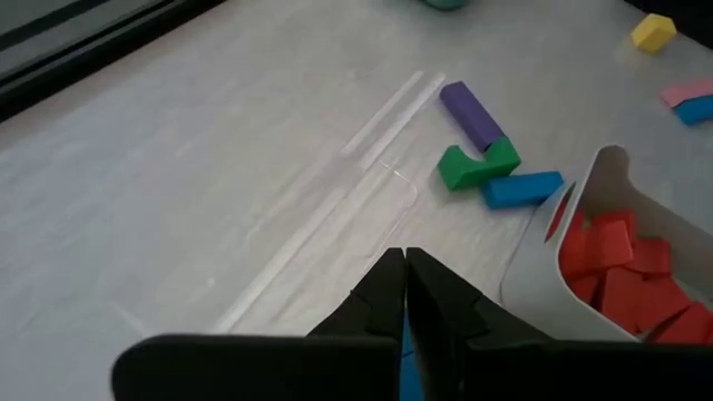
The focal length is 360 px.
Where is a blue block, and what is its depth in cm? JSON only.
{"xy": [523, 187], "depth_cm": 32.2}
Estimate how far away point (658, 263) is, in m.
0.290
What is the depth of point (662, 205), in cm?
28.0
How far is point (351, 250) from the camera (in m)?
0.286
